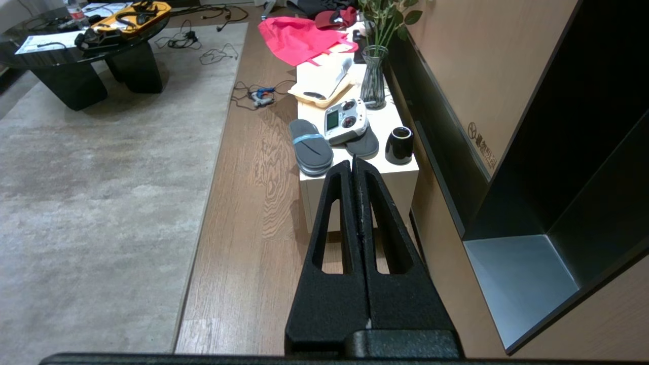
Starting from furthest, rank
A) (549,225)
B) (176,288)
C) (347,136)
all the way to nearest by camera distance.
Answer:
(176,288), (347,136), (549,225)

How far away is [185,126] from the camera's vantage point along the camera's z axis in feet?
6.157

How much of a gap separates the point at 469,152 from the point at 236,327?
3.030 ft

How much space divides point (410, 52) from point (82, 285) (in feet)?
4.989

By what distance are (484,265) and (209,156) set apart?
4.497 ft

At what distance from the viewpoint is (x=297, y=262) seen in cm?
125.6

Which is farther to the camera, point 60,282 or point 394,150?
point 60,282

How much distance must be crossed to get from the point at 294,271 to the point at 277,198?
1.238ft

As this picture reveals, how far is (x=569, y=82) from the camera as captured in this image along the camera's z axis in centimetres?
58.6

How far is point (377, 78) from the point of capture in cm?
120.6

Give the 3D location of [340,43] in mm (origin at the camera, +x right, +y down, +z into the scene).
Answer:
(98, -673, 1636)

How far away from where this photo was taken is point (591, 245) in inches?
29.63

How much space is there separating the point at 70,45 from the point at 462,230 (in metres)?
2.036

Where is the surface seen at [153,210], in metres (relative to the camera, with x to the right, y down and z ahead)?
(-0.760, 0.150, 1.466)

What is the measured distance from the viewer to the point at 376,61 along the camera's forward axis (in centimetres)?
114.9

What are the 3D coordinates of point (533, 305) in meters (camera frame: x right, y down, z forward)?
(0.495, 0.302, 0.738)

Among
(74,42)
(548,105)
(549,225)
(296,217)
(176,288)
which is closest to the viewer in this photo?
(548,105)

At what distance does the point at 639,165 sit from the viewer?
2.259 ft

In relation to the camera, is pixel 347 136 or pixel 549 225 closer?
pixel 549 225

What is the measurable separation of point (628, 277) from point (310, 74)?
46.69 inches

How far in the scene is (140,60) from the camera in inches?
78.03

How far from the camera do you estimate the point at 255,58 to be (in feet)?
7.896

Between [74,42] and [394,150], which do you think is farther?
[74,42]
